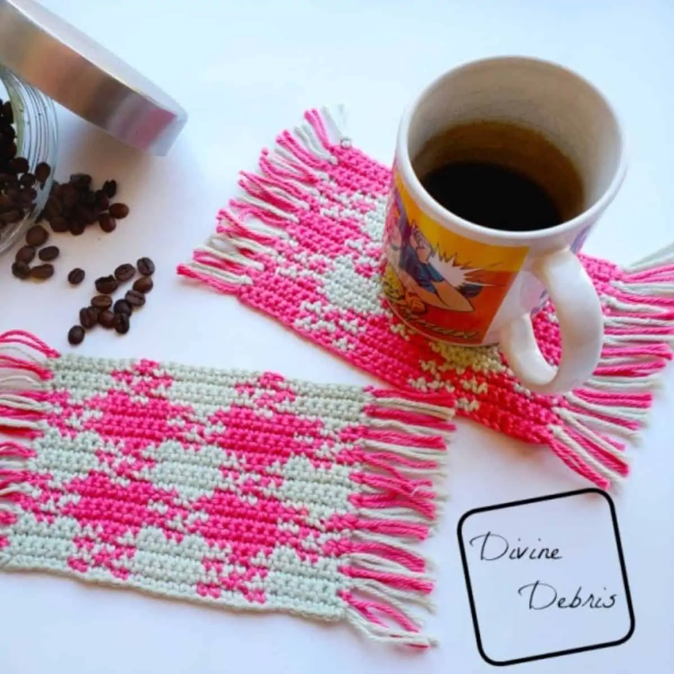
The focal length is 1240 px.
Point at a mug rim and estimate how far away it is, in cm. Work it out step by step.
Position in the image: (488, 231)
Endpoints: (397, 146), (624, 174)
Apparent span = sqrt((624 - 397)**2 + (174 - 146)**2) = 229 px
Physical span ~ 8.3 cm
Depth = focal length * physical span / apparent span = 1240 * 8.3 / 229 = 44.9 cm
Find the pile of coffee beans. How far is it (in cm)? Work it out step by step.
Position in the image: (62, 218)
Endpoints: (12, 267), (115, 181)
Apparent span = sqrt((115 - 12)**2 + (267 - 181)**2) = 134 px
Physical span ~ 6.0 cm
Depth = focal length * physical span / apparent span = 1240 * 6.0 / 134 = 55.5 cm
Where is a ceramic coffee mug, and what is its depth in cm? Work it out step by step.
Position in the image: (496, 254)
Endpoints: (513, 57), (521, 381)
Apparent span = sqrt((521 - 513)**2 + (381 - 57)**2) = 324 px
Physical span ~ 12.4 cm
Depth = focal length * physical span / apparent span = 1240 * 12.4 / 324 = 47.5 cm
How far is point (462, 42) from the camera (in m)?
0.594
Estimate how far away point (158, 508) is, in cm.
51.4
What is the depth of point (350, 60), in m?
0.593
